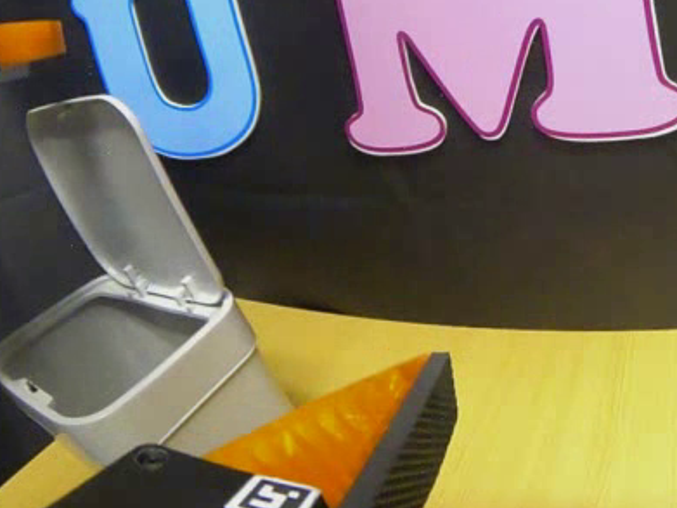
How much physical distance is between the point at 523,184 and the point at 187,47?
1.520 feet

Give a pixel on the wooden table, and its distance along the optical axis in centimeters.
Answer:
[573,392], 61.7 centimeters

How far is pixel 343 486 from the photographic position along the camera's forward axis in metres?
0.104

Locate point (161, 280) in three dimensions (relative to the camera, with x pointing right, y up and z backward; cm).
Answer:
(-16.0, -3.3, -48.0)

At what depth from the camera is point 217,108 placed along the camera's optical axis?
68.9 cm

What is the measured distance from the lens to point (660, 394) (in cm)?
56.1

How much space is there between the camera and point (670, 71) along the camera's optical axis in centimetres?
42.7

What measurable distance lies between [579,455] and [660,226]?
309 millimetres

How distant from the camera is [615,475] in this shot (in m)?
0.492

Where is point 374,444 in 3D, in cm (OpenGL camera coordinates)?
(0.4, -4.8, -11.9)

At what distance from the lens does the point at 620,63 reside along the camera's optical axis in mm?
442

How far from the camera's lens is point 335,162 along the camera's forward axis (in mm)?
663

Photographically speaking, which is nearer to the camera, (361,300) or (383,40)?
(383,40)

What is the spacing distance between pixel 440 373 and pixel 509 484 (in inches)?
18.73

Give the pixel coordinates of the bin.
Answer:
[141,366]

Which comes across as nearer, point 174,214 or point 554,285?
point 174,214

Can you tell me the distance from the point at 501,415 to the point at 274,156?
1.469 feet

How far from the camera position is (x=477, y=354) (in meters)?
0.730

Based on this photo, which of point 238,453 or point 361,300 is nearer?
point 238,453
